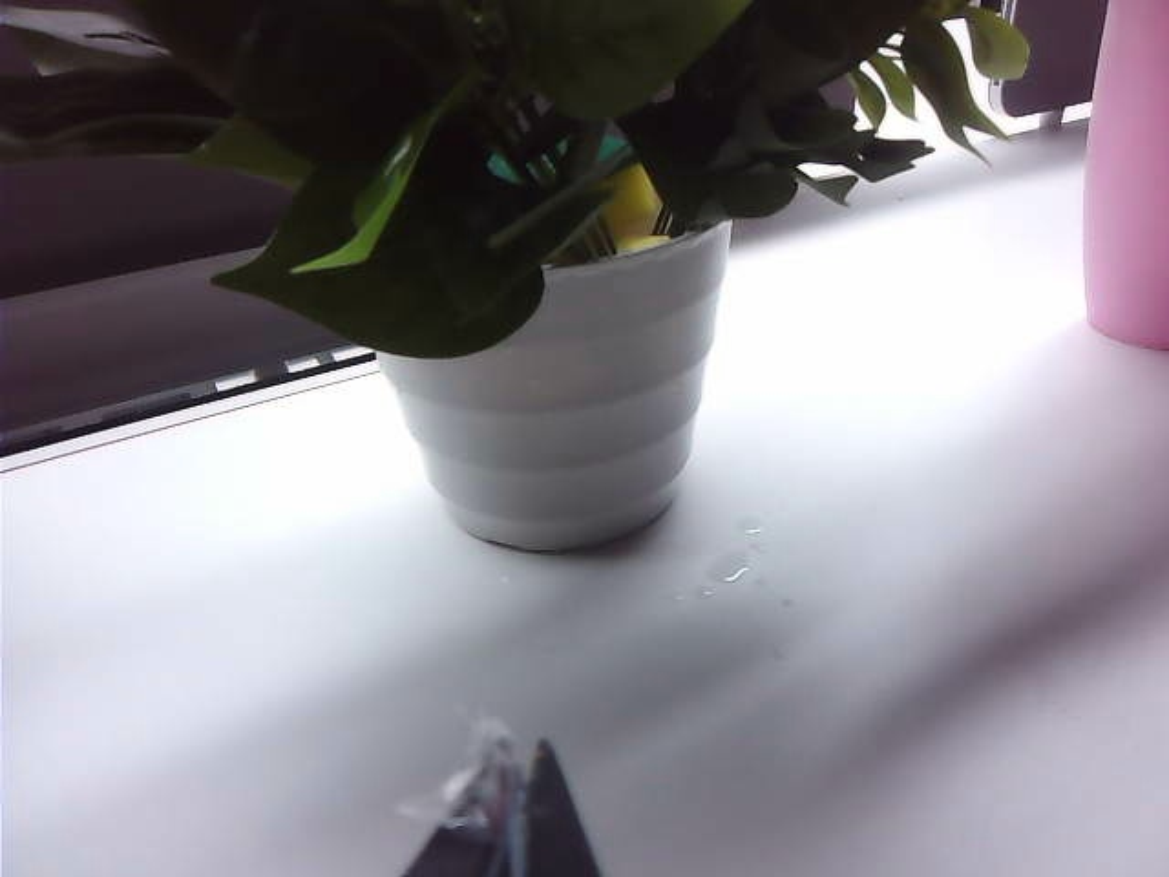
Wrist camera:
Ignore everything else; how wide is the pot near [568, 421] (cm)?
About 12.6 centimetres across.
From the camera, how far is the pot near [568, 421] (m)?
0.301 metres, roughly.
